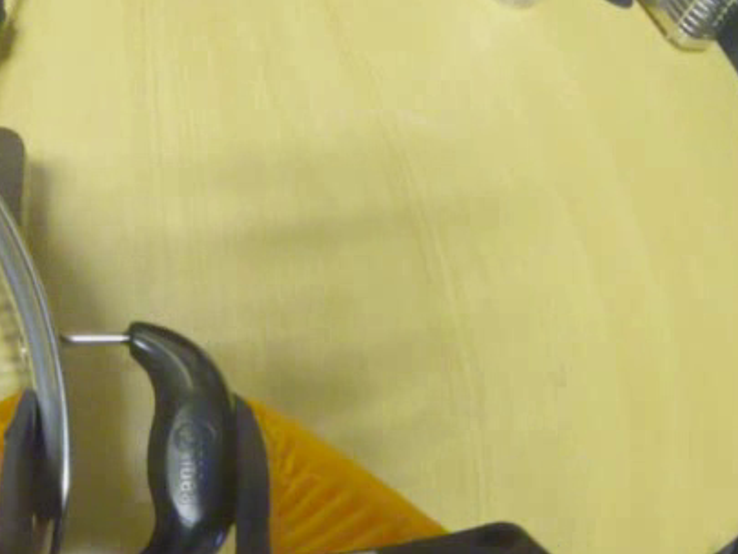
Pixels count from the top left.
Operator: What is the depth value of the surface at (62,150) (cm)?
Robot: ~27.4 centimetres
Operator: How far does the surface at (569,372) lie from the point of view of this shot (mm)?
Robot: ~335 millimetres
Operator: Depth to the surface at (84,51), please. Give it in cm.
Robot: ~30.1 centimetres
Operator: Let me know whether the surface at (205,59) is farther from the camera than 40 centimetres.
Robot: No
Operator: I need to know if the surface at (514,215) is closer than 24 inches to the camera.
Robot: Yes
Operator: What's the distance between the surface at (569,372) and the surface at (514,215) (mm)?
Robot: ~113 millimetres
